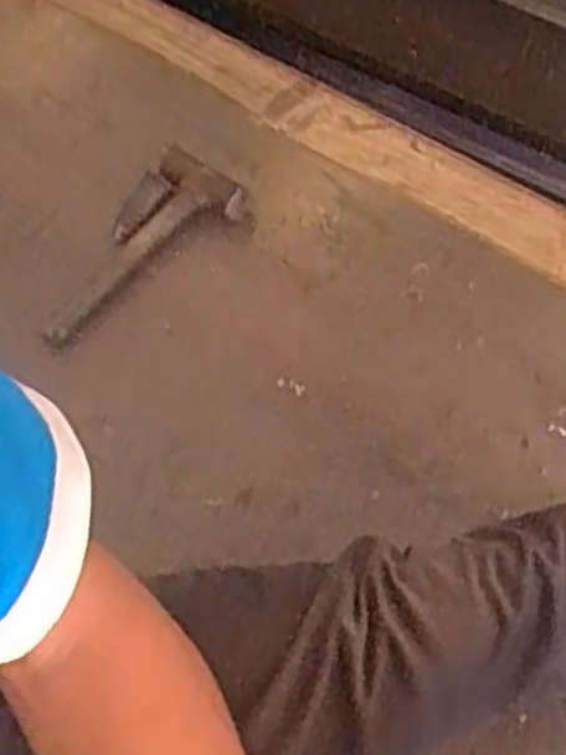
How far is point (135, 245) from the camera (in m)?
0.833
